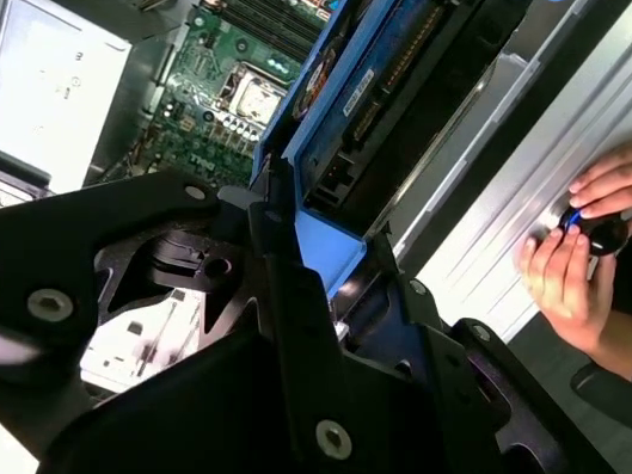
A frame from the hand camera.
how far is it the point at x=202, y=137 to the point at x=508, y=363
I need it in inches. roughly 16.2 in
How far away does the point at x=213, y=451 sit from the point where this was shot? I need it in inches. roughly 2.5 in
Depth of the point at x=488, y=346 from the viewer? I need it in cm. roughly 11.8 cm
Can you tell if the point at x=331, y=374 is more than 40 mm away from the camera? yes
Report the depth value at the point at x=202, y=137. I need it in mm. roughly 471 mm
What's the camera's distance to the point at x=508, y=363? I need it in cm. roughly 11.5 cm
